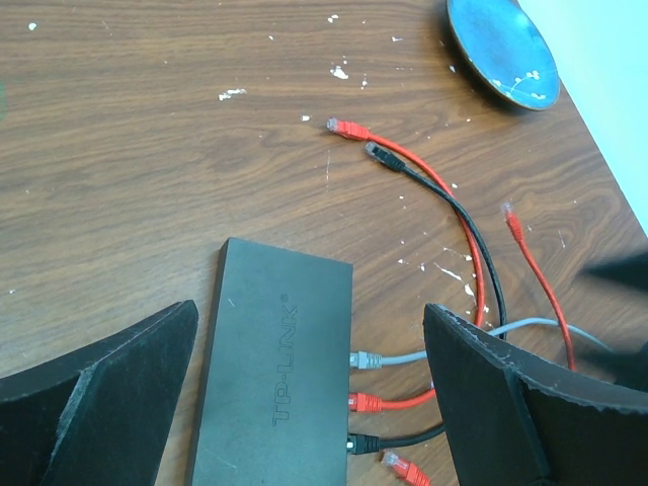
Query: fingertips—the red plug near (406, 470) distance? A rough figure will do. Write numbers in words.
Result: twenty-two centimetres
